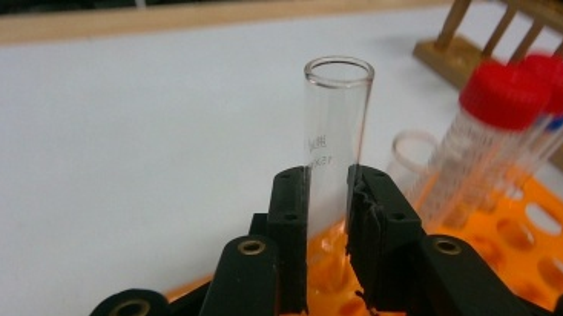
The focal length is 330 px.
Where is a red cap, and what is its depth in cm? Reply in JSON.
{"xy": [503, 95], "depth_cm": 8.4}
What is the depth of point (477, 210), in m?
0.155
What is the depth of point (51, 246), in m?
0.167
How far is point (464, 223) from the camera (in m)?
0.145
